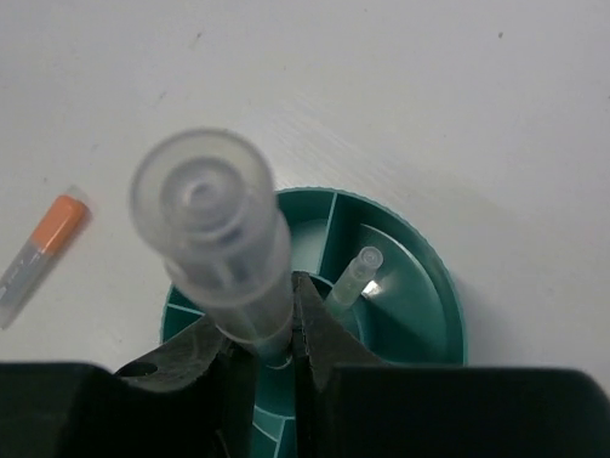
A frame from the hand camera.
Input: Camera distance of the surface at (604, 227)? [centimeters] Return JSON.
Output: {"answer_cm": 29}
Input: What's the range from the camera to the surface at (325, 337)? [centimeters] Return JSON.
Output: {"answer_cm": 9}
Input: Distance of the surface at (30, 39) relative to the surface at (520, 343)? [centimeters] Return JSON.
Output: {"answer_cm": 46}
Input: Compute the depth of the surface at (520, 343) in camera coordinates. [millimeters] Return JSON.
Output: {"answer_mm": 290}
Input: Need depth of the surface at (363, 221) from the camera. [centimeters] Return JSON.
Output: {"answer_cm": 25}
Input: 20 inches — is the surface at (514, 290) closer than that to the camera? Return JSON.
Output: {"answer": true}
